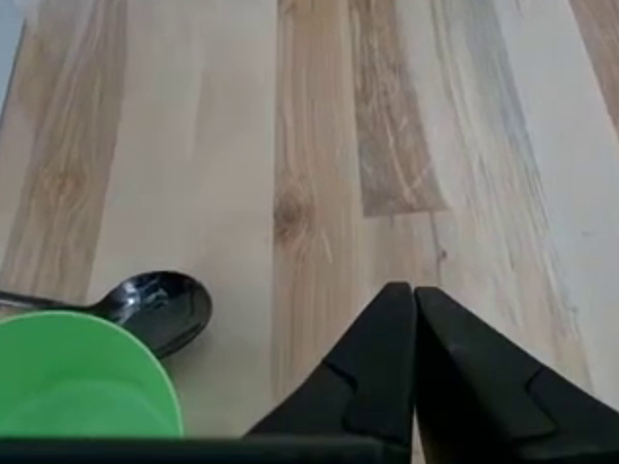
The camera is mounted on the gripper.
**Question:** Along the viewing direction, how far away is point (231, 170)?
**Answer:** About 33.4cm

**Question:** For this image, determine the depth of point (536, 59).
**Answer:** About 34.4cm

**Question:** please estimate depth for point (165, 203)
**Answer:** About 32.9cm

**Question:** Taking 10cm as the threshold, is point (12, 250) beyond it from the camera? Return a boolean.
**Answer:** True

